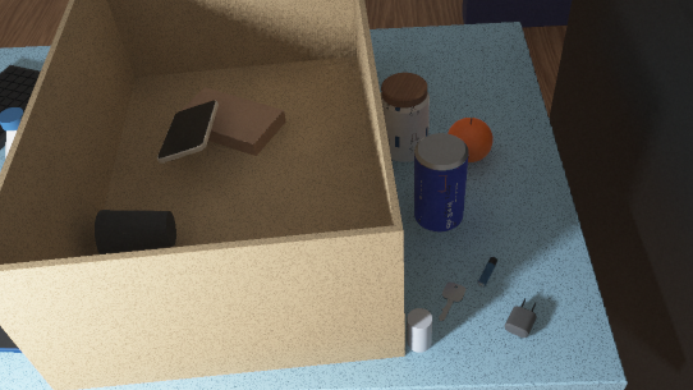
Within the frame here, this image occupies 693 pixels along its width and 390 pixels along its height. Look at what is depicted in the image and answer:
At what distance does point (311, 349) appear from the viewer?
738 mm

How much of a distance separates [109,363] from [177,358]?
7.3cm

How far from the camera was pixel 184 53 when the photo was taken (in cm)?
114.6

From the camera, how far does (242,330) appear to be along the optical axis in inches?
27.62

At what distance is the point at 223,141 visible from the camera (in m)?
1.026

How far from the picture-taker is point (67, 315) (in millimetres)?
661

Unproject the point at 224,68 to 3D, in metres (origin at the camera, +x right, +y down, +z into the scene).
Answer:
(-0.211, -0.218, 1.173)

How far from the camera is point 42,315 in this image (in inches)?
25.90

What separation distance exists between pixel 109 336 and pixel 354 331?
0.254 meters

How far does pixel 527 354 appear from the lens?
753 mm

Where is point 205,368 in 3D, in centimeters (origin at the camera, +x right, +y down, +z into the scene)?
(-15.8, 19.5, 75.1)

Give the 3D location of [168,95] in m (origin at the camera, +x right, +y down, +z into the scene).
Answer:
(-0.298, -0.166, 1.132)

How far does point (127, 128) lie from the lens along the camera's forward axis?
1.079 meters

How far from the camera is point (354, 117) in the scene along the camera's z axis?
106.0 centimetres
